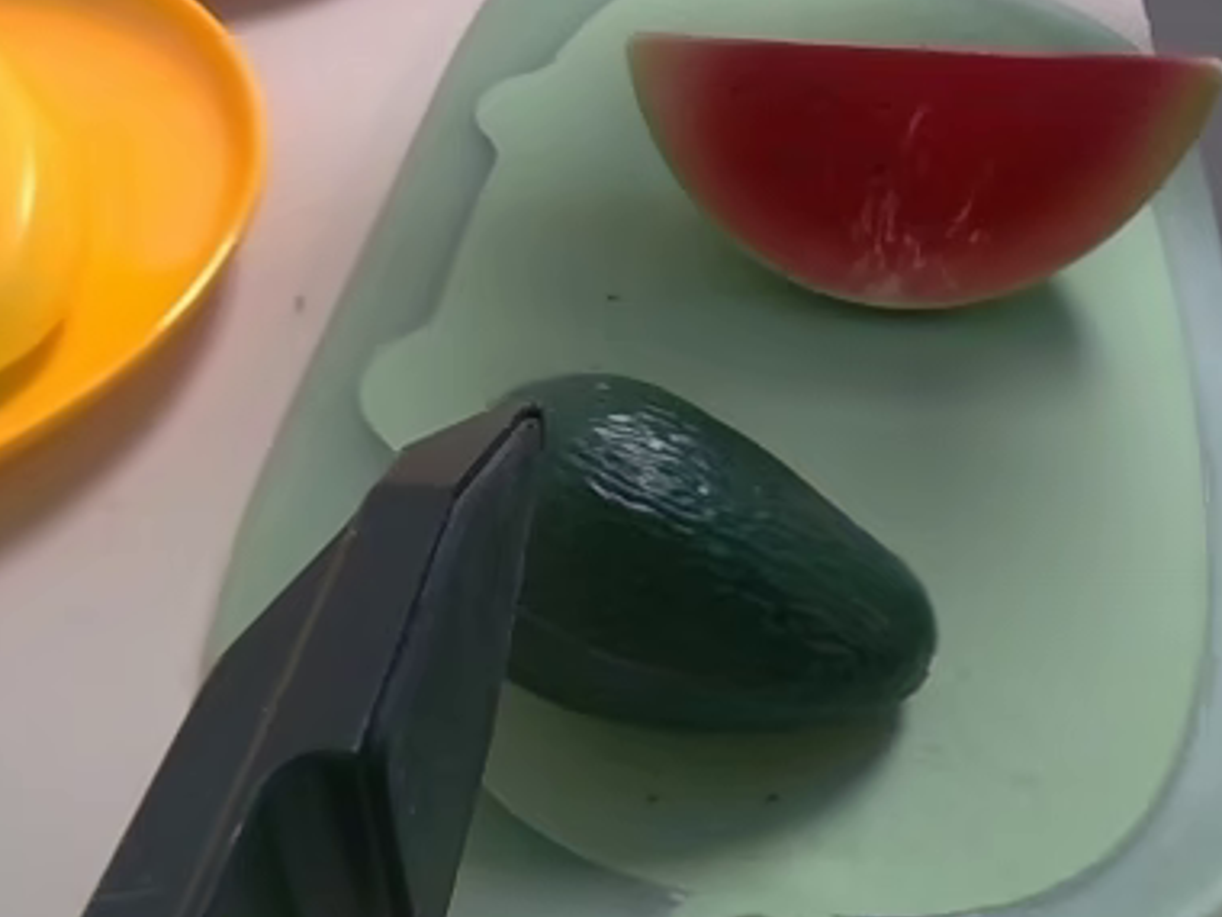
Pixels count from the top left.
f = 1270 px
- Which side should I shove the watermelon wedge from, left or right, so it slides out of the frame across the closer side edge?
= left
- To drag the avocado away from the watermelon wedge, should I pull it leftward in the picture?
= yes
